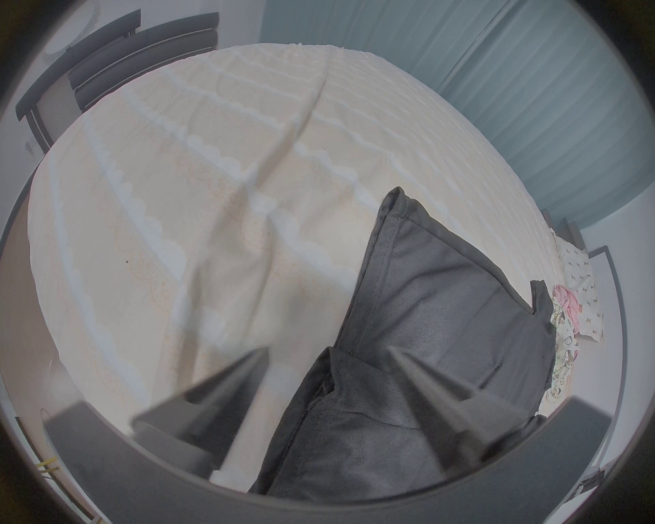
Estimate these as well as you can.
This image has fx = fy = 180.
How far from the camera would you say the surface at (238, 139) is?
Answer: 13.6cm.
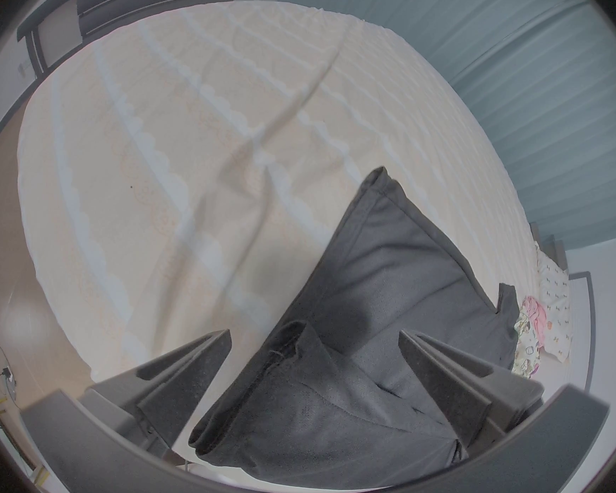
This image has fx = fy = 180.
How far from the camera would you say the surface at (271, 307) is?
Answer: 12.4cm.
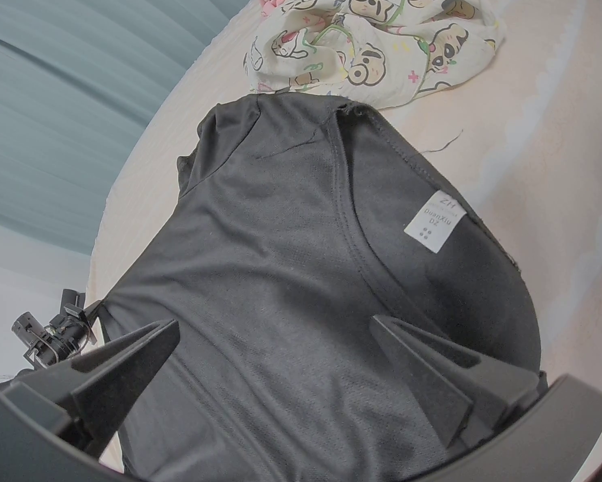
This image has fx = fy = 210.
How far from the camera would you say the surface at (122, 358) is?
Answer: 4.9cm.
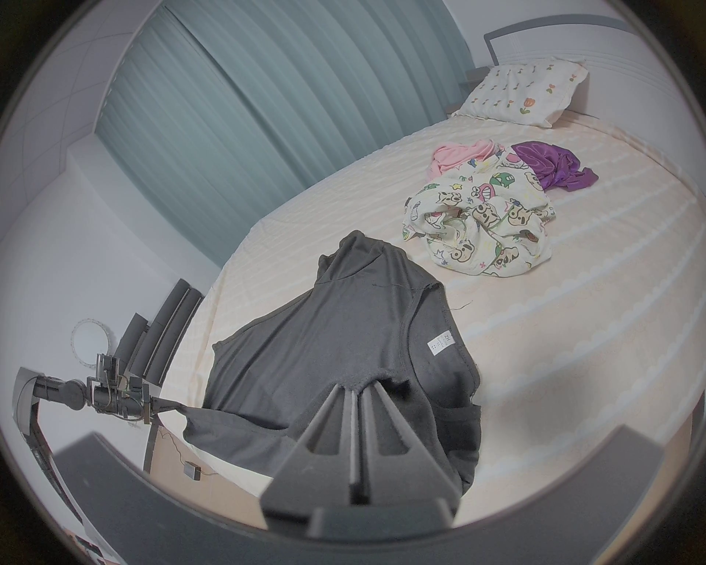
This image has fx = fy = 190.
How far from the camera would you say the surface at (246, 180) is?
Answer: 146.3cm.
